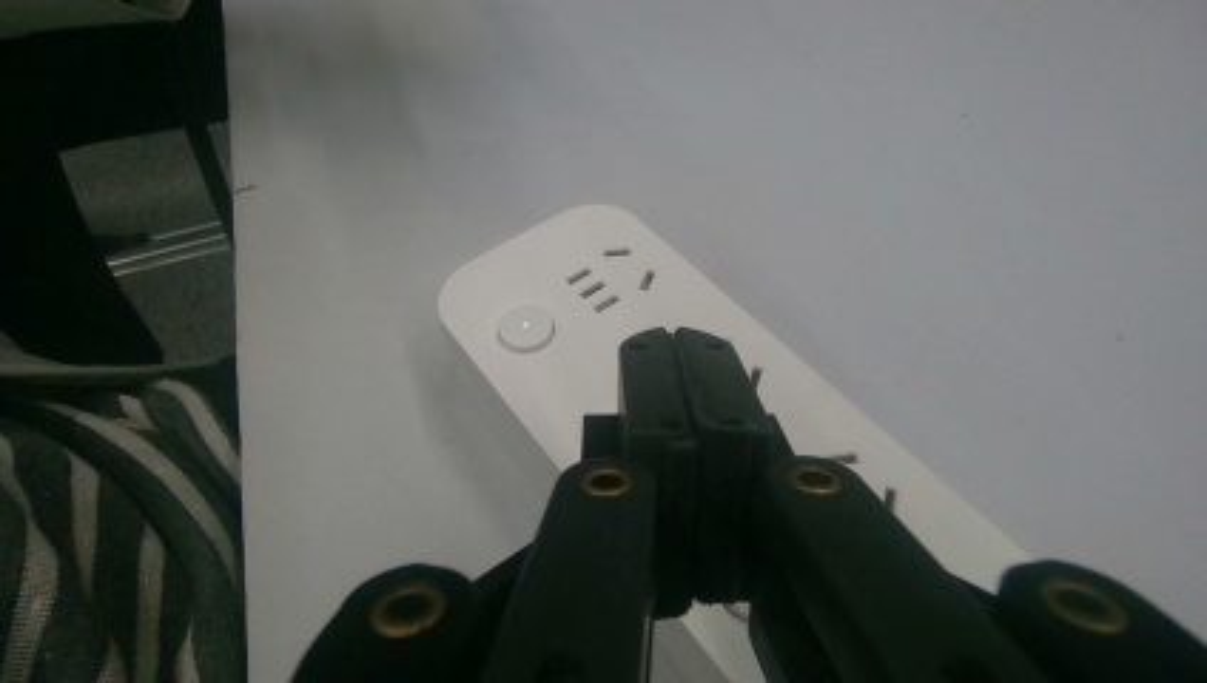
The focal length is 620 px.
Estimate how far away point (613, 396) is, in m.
0.157
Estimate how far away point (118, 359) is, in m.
0.394
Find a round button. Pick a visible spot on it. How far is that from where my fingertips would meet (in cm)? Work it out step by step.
Where the fingertips would meet: at (651, 377), depth ≈ 11.2 cm
Round button: at (525, 323), depth ≈ 16.9 cm
Ahead = object depth - fingertip depth = 16.9 - 11.2 = 5.7 cm
Right of the fingertips ≈ -3.0 cm
Down from the fingertips ≈ -1.1 cm
Total distance = √(ahead² + right² + down²) = √(5.7² + (-3.0)² + (-1.1)²) = 6.5 cm
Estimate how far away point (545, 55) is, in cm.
30.9
